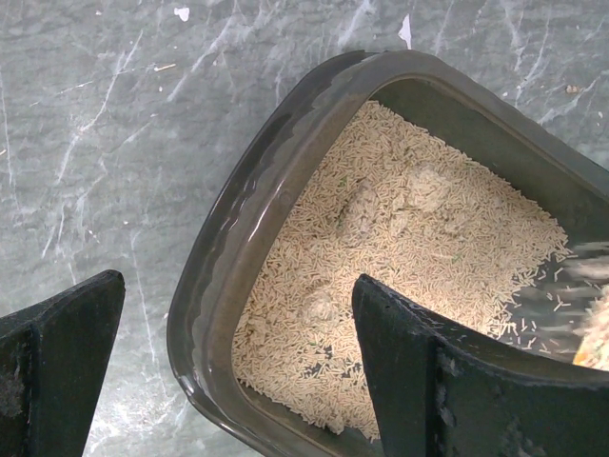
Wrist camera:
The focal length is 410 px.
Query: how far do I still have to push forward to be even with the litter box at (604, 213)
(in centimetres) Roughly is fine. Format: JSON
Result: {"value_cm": 10}
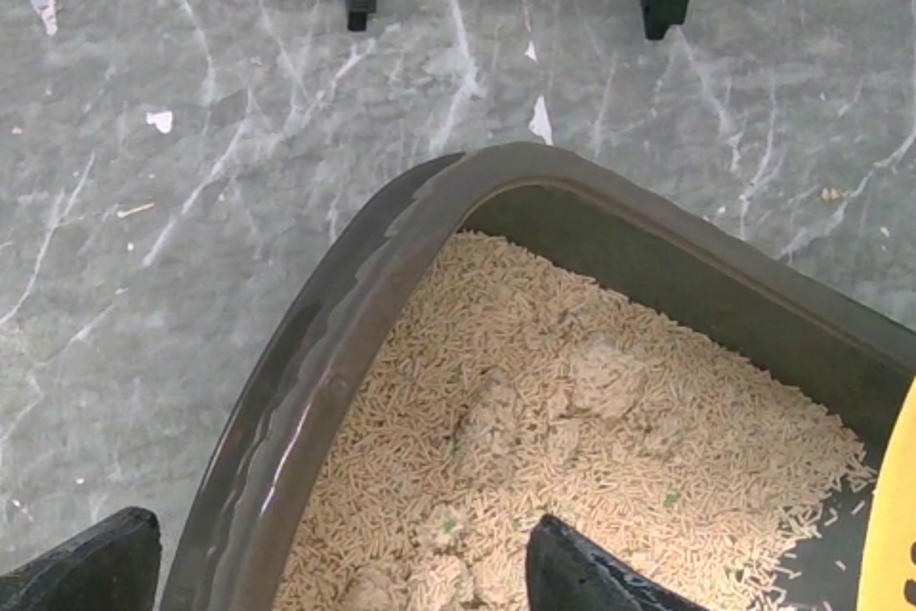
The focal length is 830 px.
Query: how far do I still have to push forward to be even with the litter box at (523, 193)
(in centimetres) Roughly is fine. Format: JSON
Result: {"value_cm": 16}
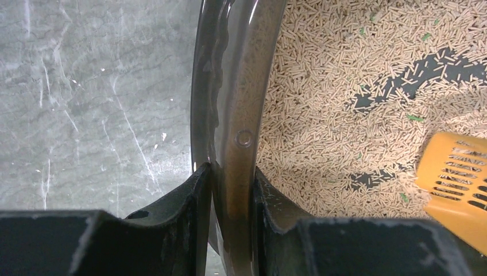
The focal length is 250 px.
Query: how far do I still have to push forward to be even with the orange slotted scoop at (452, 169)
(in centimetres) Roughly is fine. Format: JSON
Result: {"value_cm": 4}
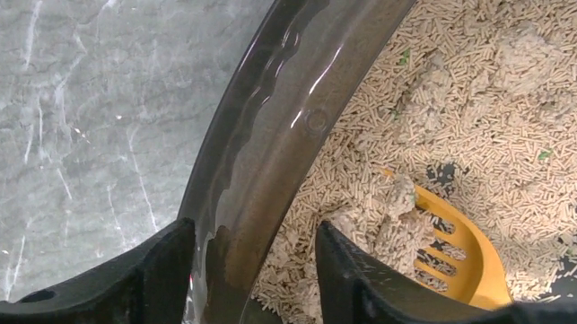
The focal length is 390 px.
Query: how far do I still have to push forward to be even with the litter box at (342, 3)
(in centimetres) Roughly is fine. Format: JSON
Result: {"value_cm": 3}
